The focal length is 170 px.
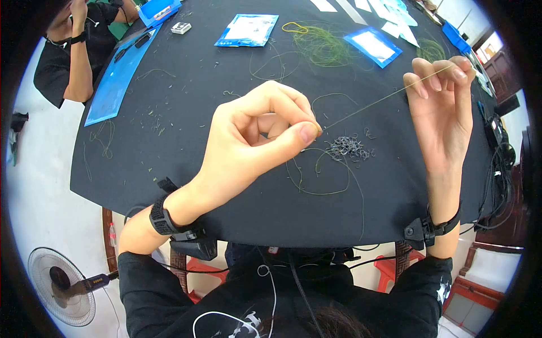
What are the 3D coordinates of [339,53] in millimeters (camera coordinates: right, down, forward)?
(124, -212, 242)

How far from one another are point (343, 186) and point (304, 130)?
0.444ft

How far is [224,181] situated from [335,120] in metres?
0.181

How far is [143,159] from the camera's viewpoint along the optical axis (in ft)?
0.787

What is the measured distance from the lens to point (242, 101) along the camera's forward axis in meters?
0.117

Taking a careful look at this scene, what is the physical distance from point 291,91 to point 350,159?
0.143m

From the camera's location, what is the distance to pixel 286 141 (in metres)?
0.113

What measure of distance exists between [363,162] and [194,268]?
0.939 metres

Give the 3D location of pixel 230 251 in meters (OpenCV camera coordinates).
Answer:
(-0.118, 0.242, 0.459)

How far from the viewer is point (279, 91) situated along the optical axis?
11.7 centimetres

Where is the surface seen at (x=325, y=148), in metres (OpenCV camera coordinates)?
(0.074, -0.029, 0.225)

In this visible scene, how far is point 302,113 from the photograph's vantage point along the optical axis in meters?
0.117

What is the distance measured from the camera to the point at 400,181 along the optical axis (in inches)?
8.14

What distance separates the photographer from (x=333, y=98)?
0.764 feet

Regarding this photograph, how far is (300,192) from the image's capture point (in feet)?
0.712

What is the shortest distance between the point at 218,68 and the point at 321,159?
230 mm

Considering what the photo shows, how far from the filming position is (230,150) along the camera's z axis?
0.120m
